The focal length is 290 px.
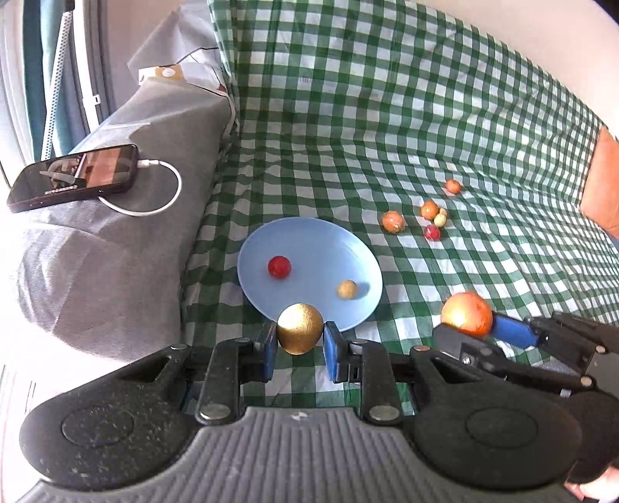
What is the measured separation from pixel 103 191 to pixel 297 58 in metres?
0.545

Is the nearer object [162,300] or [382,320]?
[162,300]

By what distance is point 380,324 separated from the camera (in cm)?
37.2

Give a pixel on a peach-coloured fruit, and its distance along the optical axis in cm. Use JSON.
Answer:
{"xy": [393, 221], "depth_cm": 49.3}

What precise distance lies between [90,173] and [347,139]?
0.600 metres

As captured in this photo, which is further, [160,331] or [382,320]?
[382,320]

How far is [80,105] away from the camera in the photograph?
1.821ft

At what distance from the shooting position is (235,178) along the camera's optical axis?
0.531m

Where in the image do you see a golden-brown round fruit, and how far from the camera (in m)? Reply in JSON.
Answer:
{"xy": [300, 329], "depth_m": 0.128}

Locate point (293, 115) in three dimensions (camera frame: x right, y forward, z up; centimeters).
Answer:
(-1.8, 63.4, 34.3)

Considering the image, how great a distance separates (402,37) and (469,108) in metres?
0.282

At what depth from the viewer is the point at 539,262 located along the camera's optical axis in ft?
1.710

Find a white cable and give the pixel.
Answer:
(180, 184)

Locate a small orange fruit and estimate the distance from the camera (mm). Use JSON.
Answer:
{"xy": [430, 209], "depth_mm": 534}

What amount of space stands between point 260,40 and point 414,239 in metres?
0.550

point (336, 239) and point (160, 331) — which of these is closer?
point (160, 331)

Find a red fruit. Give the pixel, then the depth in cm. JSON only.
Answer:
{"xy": [431, 232], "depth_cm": 49.6}

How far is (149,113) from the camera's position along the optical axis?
1.125 feet

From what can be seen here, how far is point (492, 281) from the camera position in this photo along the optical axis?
0.459m

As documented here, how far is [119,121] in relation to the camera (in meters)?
0.318

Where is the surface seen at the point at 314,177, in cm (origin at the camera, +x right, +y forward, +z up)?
(2.8, 57.3, 16.6)

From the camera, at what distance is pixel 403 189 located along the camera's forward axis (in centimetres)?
59.5

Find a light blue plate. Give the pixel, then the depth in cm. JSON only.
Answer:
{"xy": [310, 240], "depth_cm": 44.1}
